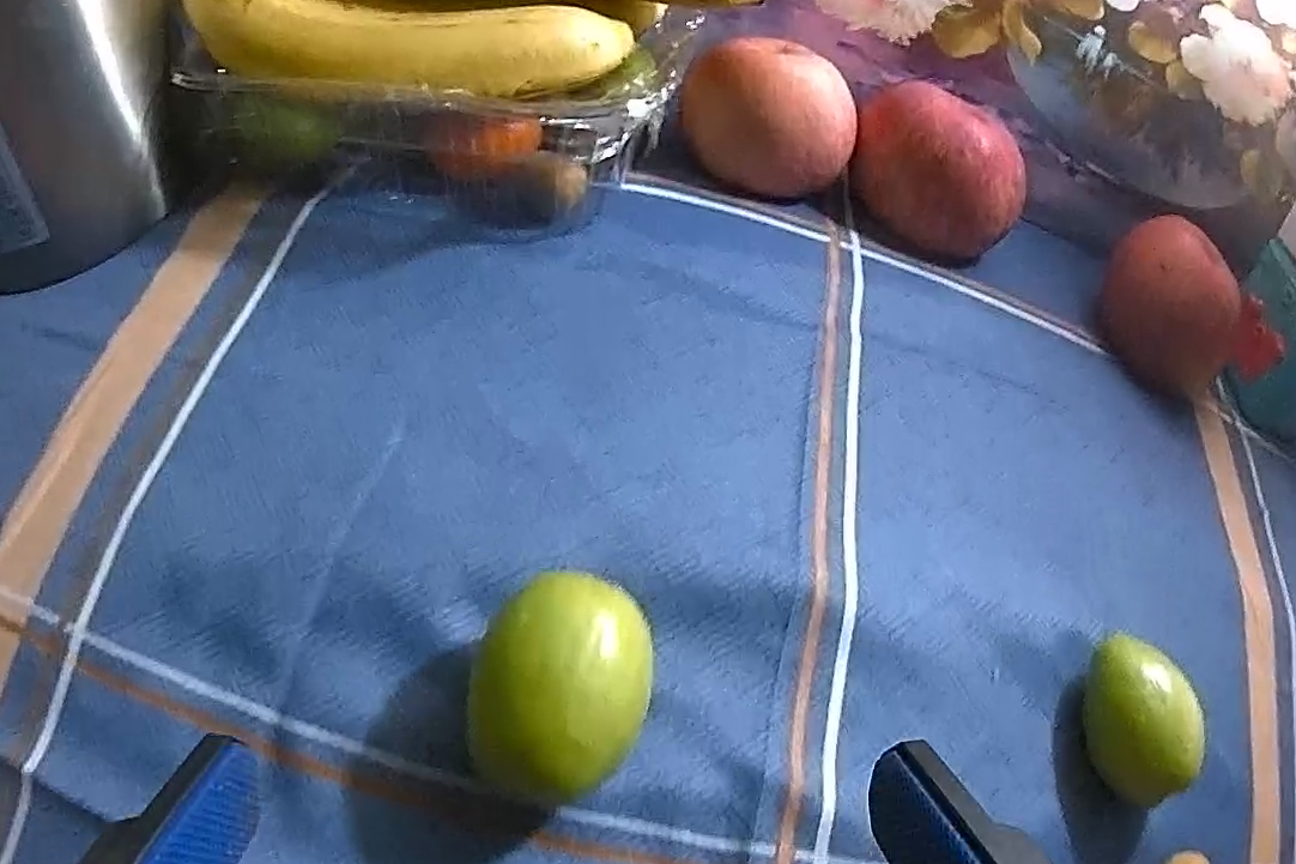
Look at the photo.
### If the arm must stay on the far side of the brushed-steel kettle from the smooth green fruit at column 562, row 668, which side of the brushed-steel kettle should it be on, left or right?
Left

### If something struck the brushed-steel kettle on its left as seen in the photo, would the brushed-steel kettle move toward the middle or the edge of the frame?
The middle

